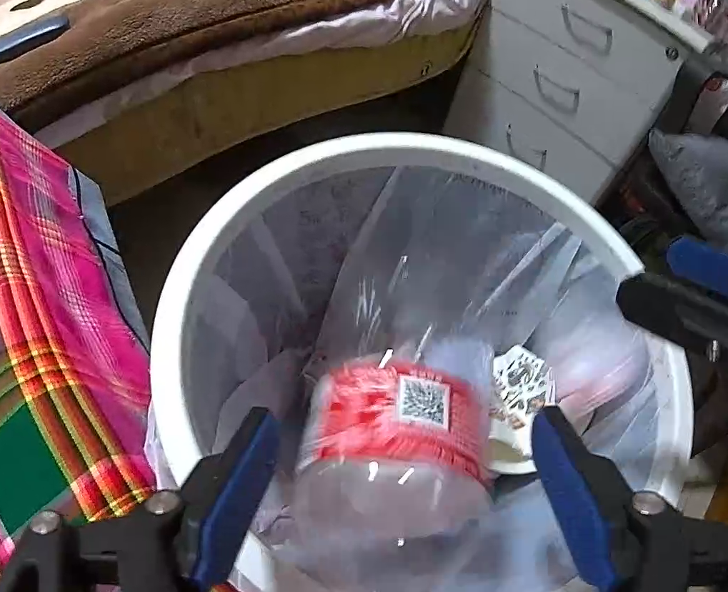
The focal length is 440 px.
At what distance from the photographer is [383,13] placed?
573mm

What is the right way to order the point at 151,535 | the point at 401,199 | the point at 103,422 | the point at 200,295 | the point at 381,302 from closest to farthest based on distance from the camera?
the point at 151,535 → the point at 103,422 → the point at 200,295 → the point at 401,199 → the point at 381,302

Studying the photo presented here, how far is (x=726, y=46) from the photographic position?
21.80 inches

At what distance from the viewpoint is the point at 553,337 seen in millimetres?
267

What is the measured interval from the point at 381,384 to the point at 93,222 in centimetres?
32.9

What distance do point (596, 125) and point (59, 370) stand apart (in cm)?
80.5

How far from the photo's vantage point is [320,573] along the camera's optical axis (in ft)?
0.393

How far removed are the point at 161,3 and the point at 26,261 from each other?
16.46 inches

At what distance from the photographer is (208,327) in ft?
0.581

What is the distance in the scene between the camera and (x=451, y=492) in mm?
174

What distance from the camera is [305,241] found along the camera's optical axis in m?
0.244

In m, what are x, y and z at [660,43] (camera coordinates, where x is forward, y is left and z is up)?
(0.481, -0.445, 0.395)

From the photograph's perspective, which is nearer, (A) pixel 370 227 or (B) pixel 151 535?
(B) pixel 151 535

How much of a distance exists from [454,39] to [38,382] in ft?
2.682

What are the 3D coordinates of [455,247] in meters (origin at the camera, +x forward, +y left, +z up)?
(0.269, -0.057, 0.031)

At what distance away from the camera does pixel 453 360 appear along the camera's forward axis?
0.226m

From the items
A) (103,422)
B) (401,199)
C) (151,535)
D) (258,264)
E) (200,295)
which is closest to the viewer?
(151,535)

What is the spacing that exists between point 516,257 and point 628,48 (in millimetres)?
563

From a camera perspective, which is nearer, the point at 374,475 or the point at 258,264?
the point at 374,475

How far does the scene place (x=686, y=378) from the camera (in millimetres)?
170

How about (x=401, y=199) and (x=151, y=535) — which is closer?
(x=151, y=535)

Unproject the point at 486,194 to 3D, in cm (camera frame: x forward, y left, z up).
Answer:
(24.2, -6.9, 5.9)

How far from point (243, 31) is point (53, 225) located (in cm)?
35.6
